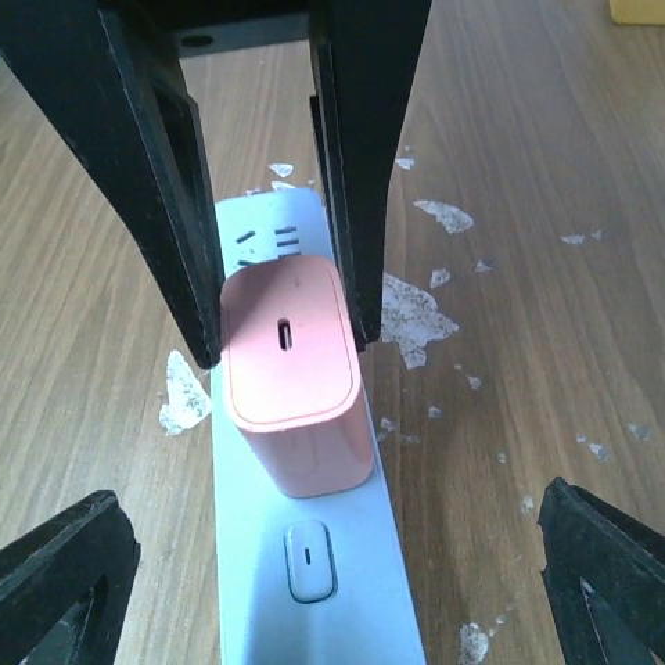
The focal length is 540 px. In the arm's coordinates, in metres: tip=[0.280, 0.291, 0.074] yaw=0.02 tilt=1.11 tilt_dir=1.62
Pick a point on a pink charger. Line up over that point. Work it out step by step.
Pink charger: at (294, 384)
Going straight down, the gripper lands at: (346, 572)
Gap right in the picture ≈ -0.007 m
Gap up in the picture ≈ 0.025 m
Picture right, in the arm's axes = (cos(yaw), sin(yaw)) = (cos(0.02), sin(0.02)) = (1.000, 0.020)
Picture up, in the arm's axes = (-sin(yaw), cos(yaw)) = (-0.020, 1.000)
Move = gap right × picture right + gap up × picture up = -0.007 × (1.000, 0.020) + 0.025 × (-0.020, 1.000) = (-0.007, 0.025) m
Goal = tip + move = (0.280, 0.291) + (-0.007, 0.025) = (0.273, 0.316) m
Length of the move = √((-0.007)² + 0.025²) = 0.026 m
Lined up already (within 0.02 m)? 0.026 ≥ 0.02, so no
